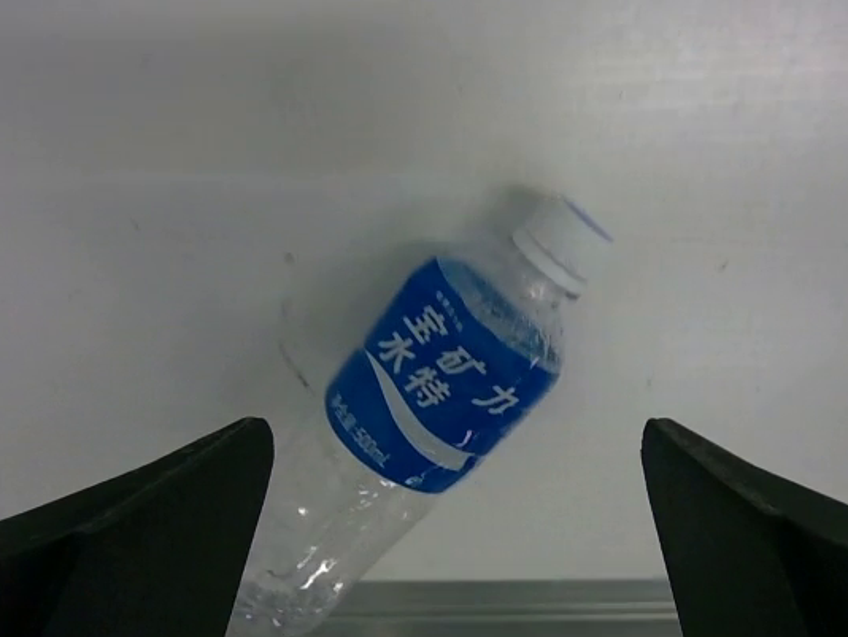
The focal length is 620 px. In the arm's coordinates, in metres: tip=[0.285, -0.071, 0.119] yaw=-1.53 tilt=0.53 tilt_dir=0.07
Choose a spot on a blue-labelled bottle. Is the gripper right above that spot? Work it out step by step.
Blue-labelled bottle: at (443, 386)
Going straight down, the gripper lands at: (465, 351)
Offset right in the image ≈ -0.007 m
Offset up in the image ≈ -0.011 m
Image right, in the arm's axes = (cos(yaw), sin(yaw)) = (cos(-1.53), sin(-1.53)) = (0.041, -0.999)
Image up, in the arm's axes = (-sin(yaw), cos(yaw)) = (0.999, 0.041)
Move = offset right × image right + offset up × image up = -0.007 × (0.041, -0.999) + (-0.011) × (0.999, 0.041) = (-0.011, 0.007) m
Goal = tip + move = (0.285, -0.071) + (-0.011, 0.007) = (0.274, -0.064) m
Distance to move = √((-0.011)² + 0.007²) = 0.013 m
Lined up (within 0.02 m)? 0.013 < 0.02, so yes
